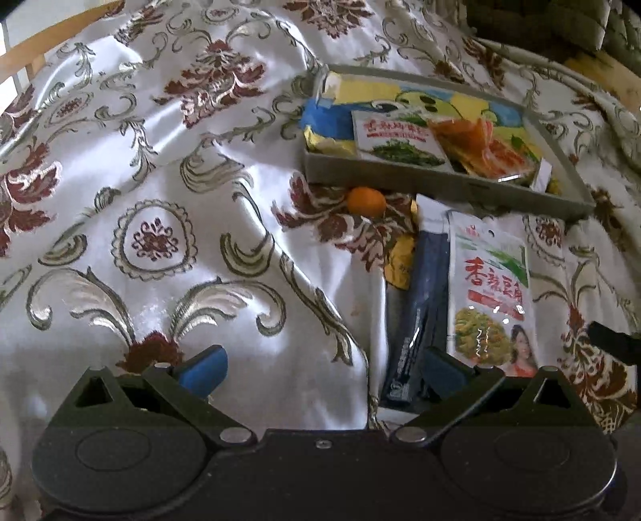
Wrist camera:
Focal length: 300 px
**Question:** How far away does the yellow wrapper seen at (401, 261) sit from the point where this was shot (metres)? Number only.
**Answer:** 0.215

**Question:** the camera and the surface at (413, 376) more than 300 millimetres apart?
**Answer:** no

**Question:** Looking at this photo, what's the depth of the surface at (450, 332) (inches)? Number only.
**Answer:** 7.1

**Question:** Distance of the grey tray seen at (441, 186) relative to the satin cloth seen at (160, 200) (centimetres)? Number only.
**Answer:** 24.3

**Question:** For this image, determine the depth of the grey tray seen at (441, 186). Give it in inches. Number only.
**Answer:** 10.1

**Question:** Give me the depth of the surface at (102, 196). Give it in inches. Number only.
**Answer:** 7.8

